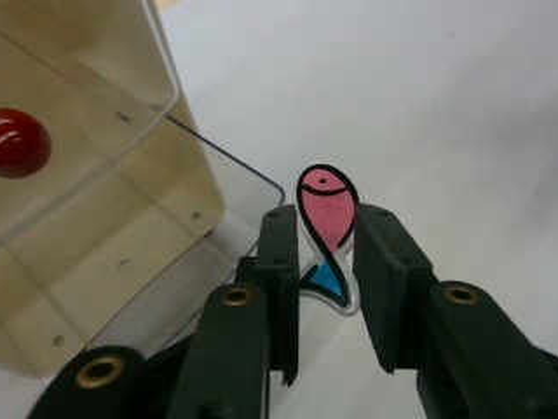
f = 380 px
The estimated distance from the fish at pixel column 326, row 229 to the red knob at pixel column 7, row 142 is 0.080 meters.
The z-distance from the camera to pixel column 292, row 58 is 0.339 meters.
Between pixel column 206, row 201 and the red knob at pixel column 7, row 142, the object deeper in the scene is pixel column 206, row 201.
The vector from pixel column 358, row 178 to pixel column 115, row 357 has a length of 0.212 meters.
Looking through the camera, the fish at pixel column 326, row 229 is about 0.095 meters away.
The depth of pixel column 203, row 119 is 0.305 meters.
